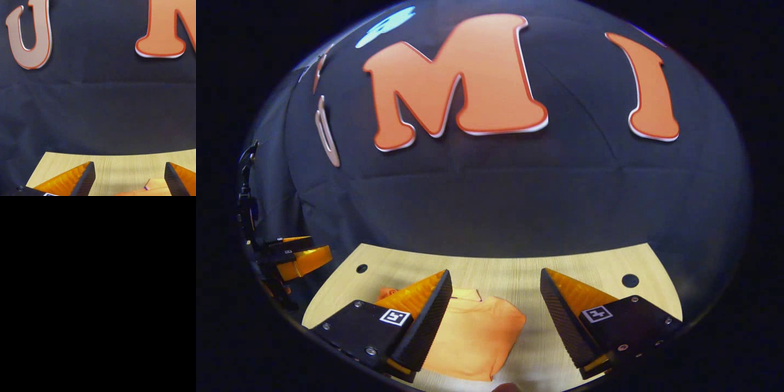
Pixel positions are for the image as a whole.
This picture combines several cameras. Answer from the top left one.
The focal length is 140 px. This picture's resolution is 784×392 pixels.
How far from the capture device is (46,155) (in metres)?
0.56

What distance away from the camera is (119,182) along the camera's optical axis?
37.5cm

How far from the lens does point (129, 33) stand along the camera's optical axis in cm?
27.4

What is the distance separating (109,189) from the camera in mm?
350

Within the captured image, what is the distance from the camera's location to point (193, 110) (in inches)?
12.59

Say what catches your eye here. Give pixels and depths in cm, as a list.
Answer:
- light wooden table (121, 169): 43.2 cm

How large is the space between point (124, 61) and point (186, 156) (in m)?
0.45

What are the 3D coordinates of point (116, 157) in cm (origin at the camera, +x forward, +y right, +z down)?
(49.2, 6.4, 26.2)

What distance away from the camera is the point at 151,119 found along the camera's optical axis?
1.166 ft

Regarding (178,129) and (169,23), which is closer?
(169,23)

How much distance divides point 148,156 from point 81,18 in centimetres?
55.8

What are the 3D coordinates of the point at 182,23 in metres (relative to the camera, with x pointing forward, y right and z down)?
(0.225, 0.174, -0.196)

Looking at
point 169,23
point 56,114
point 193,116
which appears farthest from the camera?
point 56,114

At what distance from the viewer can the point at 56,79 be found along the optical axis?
36.7 centimetres

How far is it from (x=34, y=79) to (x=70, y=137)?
0.787 ft

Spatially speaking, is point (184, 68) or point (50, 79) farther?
point (50, 79)

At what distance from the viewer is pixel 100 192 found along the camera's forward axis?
34.2cm

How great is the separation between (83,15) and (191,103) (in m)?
0.39
